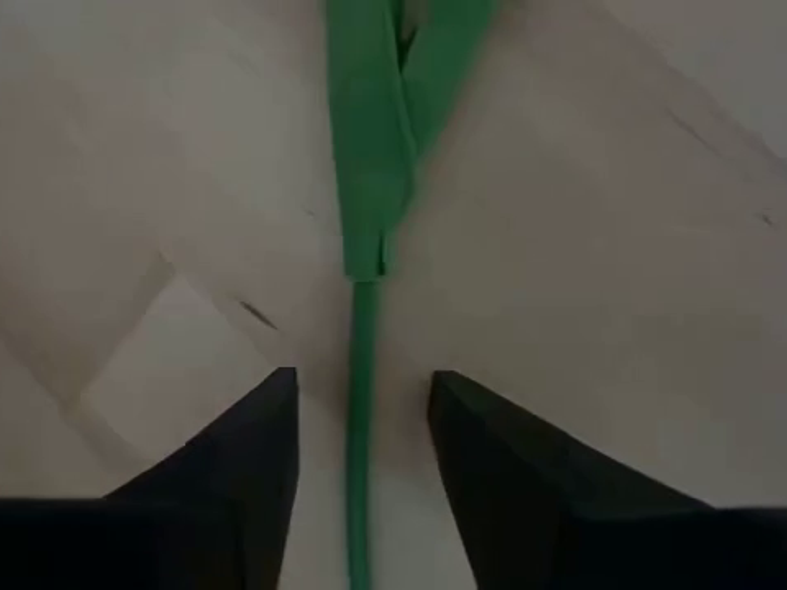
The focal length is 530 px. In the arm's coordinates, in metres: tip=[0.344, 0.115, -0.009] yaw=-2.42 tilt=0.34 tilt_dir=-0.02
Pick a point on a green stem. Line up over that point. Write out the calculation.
Green stem: at (366, 289)
Spot straight below the gripper: (372, 387)
Error right in the picture ≈ -0.001 m
Error up in the picture ≈ 0.021 m
Picture right, in the arm's axes = (cos(yaw), sin(yaw)) = (cos(-2.42), sin(-2.42)) = (-0.751, -0.661)
Picture up, in the arm's axes = (-sin(yaw), cos(yaw)) = (0.661, -0.751)
Move = error right × picture right + error up × picture up = -0.001 × (-0.751, -0.661) + 0.021 × (0.661, -0.751) = (0.015, -0.015) m
Goal = tip + move = (0.344, 0.115) + (0.015, -0.015) = (0.359, 0.100) m
Length of the move = √(0.015² + (-0.015)²) = 0.021 m
Lined up already (within 0.02 m)? 0.021 ≥ 0.02, so no
